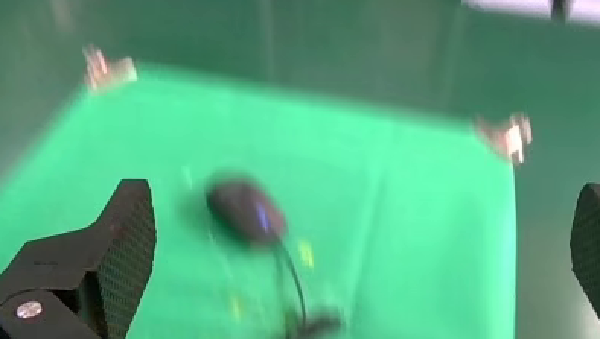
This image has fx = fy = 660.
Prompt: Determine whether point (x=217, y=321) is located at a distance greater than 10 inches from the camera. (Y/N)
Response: Y.

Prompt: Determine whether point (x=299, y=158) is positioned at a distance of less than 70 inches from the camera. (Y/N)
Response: Y.

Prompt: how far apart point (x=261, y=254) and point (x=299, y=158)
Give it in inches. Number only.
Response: 5.4

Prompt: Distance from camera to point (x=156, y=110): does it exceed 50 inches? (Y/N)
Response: N.

